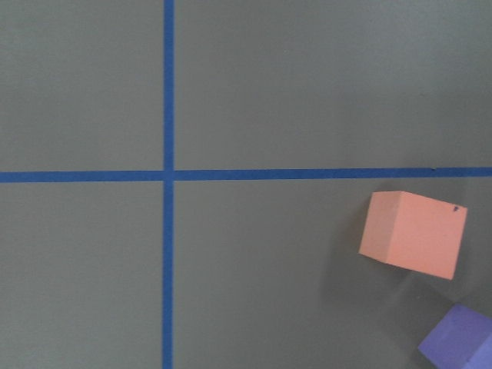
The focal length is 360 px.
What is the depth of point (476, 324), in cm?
32.0
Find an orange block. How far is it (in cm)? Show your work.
Location: (412, 231)
Endpoints: (404, 268), (422, 196)
Size in the image = √((422 - 404)² + (268 - 196)²) = 74 px
Physical size ≈ 6.2 cm
Distance from the camera = focal length · physical size / size in the image = 360 · 6.2 / 74 = 30.2 cm
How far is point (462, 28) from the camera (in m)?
0.37
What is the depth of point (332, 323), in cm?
35.1
